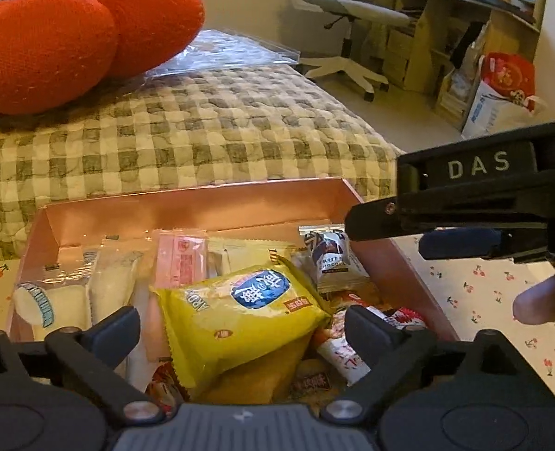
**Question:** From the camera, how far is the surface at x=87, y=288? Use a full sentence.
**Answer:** Relative to the camera, the surface at x=87, y=288 sits at a depth of 17.5 cm.

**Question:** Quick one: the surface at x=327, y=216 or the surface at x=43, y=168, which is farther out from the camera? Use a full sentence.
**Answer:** Between the surface at x=327, y=216 and the surface at x=43, y=168, the one that lies farther from the camera is the surface at x=327, y=216.

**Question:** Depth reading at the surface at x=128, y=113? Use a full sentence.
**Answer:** In camera coordinates, the surface at x=128, y=113 has a depth of 28.6 cm.

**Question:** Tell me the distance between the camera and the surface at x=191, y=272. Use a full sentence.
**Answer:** In camera coordinates, the surface at x=191, y=272 has a depth of 21.3 cm.

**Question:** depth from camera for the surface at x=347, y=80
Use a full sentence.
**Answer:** The depth of the surface at x=347, y=80 is 188.2 cm.

